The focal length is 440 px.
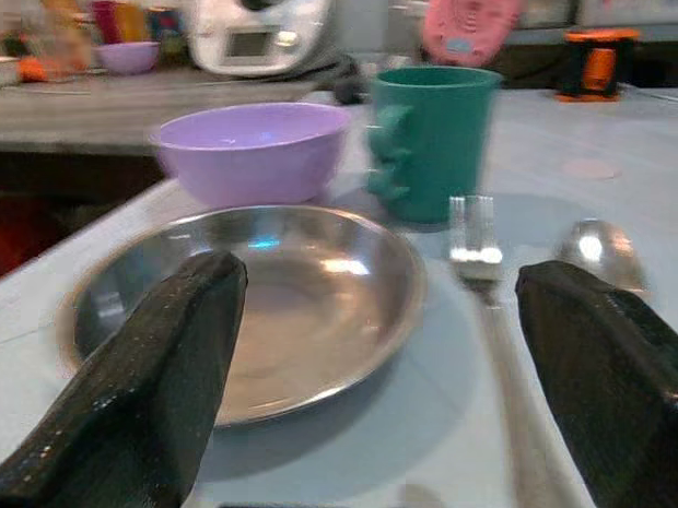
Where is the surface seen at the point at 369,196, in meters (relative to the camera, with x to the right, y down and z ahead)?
(0.023, -0.045, 0.338)

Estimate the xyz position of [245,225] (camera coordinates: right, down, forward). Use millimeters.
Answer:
(-56, -17, 264)

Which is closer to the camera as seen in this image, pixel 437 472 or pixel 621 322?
pixel 621 322

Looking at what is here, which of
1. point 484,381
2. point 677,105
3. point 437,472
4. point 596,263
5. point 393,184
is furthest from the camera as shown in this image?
point 677,105

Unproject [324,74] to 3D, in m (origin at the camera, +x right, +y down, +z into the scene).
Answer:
(-0.029, -0.348, 0.851)

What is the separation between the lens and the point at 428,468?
14.7 cm

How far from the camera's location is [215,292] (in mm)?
80

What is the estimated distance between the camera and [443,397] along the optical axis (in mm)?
171

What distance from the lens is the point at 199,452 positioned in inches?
2.97

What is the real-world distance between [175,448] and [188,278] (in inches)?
1.12

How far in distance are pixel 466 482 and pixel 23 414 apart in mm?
172

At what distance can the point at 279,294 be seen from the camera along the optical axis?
233 mm

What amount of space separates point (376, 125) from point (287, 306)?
0.387 ft

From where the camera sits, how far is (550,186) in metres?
0.346

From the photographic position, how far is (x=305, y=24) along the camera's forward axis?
0.792 meters

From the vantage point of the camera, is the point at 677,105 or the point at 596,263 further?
the point at 677,105

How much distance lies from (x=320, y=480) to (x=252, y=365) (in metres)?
0.061

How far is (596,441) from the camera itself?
73 mm

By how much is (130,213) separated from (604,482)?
1.159 feet

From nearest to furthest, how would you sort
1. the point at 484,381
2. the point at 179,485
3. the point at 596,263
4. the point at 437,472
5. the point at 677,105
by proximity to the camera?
1. the point at 179,485
2. the point at 437,472
3. the point at 484,381
4. the point at 596,263
5. the point at 677,105

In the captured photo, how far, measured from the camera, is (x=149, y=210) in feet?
1.145

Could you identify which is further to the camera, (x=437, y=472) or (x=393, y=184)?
(x=393, y=184)

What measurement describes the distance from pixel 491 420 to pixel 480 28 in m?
0.635
